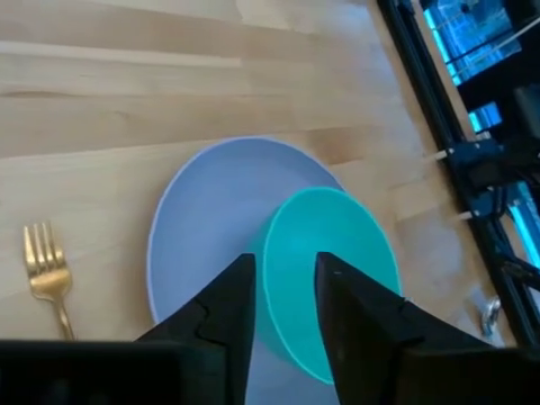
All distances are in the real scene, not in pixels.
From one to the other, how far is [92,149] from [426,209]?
474 millimetres

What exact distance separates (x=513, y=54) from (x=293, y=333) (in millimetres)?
831

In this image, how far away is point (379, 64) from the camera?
0.608m

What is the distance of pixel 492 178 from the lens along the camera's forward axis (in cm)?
60.0

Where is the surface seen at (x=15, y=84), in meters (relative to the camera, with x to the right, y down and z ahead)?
(-0.189, -0.088, 0.255)

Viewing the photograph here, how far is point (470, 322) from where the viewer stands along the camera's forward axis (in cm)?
54.5

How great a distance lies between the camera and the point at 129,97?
1.021 feet

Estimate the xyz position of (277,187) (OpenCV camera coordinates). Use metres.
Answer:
(0.007, -0.016, 0.377)

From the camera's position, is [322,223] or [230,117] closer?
[322,223]

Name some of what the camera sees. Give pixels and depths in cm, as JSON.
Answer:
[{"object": "gold fork", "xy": [47, 276], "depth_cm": 23.0}]

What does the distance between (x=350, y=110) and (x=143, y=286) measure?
373 millimetres

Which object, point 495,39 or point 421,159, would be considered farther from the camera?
point 495,39

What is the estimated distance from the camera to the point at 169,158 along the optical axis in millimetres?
318

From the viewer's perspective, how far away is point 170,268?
28.0 cm

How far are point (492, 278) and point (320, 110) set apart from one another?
412 mm

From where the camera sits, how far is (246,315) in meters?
0.081

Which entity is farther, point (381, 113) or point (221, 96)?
point (381, 113)

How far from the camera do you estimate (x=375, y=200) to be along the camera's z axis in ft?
1.604
